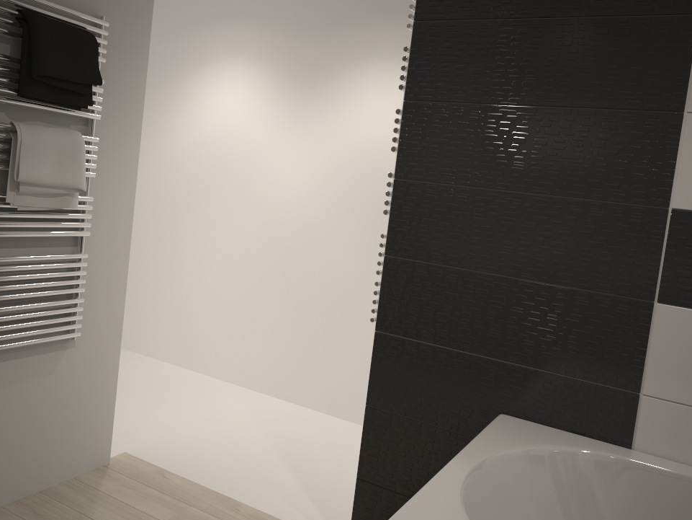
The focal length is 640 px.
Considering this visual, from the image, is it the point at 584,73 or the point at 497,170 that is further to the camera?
the point at 497,170

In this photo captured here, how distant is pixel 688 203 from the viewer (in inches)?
73.1

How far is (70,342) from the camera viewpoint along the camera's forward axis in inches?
102

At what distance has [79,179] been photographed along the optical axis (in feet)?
7.76

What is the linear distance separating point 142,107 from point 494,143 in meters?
1.52

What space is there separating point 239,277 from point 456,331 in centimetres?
221

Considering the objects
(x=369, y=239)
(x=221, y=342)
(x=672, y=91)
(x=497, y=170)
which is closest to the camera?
(x=672, y=91)

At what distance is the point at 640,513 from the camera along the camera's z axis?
1.86 meters

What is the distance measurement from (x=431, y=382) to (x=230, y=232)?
225 cm

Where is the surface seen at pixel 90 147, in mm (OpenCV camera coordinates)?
(-999, -439, 2464)

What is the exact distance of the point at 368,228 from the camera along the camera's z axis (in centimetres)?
368

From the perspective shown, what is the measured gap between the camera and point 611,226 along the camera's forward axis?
1.96m

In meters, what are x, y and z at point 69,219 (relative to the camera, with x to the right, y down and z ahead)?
(-1.09, -0.16, 2.49)

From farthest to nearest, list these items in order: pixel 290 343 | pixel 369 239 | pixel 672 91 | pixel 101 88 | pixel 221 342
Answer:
pixel 221 342 → pixel 290 343 → pixel 369 239 → pixel 101 88 → pixel 672 91

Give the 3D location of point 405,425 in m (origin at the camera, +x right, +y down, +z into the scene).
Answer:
(0.21, 0.59, 2.32)

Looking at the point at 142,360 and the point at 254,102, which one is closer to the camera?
the point at 254,102

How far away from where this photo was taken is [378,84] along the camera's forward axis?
3.61m

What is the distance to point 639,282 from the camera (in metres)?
1.93

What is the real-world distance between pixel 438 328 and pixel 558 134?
76 centimetres

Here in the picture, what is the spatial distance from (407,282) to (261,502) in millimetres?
1193

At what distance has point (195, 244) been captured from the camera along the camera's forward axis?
14.1 ft

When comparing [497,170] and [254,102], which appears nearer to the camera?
[497,170]

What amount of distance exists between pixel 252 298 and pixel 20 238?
190 centimetres
